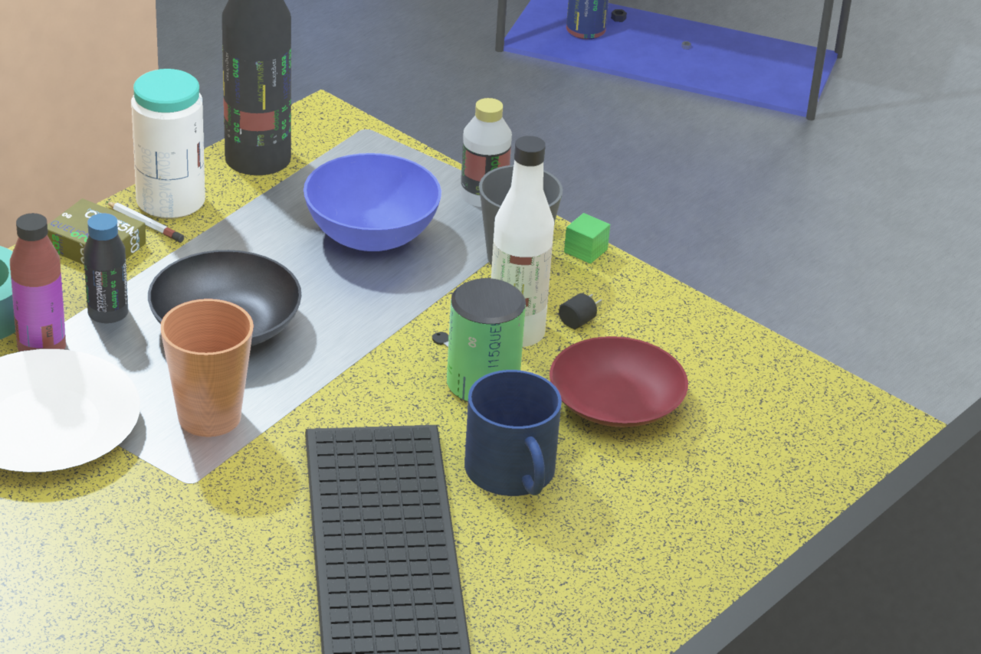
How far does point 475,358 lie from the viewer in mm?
2265

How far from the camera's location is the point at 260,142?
258.7 centimetres

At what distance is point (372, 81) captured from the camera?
418.9 centimetres

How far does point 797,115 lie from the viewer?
13.687 ft

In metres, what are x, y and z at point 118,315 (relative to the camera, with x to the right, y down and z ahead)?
(-0.385, -0.012, 2.379)

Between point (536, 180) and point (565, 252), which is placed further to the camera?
point (565, 252)

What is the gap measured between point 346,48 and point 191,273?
6.289 ft

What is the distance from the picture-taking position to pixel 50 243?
2.270 meters

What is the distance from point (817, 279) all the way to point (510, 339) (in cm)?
159.3

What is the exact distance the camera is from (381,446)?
2.220 m

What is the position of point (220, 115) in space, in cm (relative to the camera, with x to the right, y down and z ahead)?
(-47.9, -37.6, 407.1)

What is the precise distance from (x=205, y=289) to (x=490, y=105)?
0.383 m

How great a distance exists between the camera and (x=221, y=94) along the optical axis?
4126 millimetres

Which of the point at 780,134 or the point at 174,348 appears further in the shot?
the point at 780,134

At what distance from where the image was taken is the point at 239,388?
222.2 centimetres

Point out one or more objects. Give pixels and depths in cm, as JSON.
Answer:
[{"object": "bottle", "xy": [37, 287], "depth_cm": 227.1}, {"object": "pencil", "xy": [148, 222], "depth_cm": 251.5}]

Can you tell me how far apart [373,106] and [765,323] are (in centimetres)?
88.6

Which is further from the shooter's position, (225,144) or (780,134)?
(780,134)
